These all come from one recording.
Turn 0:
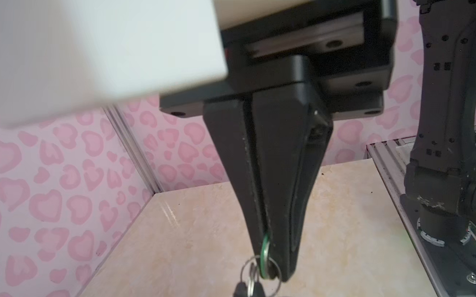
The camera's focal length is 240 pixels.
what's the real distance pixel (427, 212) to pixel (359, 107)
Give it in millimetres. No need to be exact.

366 millimeters.

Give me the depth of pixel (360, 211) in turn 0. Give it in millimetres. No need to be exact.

501 millimeters.

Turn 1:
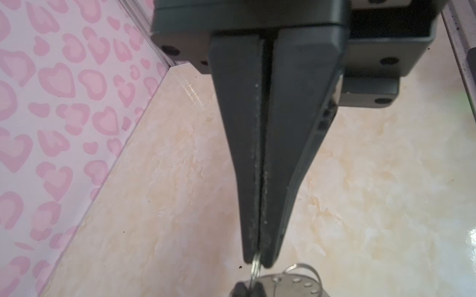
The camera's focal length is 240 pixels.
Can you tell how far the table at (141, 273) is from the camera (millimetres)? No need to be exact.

407 millimeters.

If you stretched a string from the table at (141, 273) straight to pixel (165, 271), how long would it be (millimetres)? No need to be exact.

49 millimeters.

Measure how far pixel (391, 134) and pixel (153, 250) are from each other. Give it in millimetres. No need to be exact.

430 millimeters.

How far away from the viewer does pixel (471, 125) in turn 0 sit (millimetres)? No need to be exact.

288 millimeters.

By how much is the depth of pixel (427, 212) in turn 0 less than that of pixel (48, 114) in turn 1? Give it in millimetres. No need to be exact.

169 millimeters.

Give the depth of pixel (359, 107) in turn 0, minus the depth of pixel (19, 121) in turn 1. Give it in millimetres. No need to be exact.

-378 millimeters.

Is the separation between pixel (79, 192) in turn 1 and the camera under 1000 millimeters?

Yes.

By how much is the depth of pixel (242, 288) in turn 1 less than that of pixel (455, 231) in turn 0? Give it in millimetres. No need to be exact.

267 millimeters.

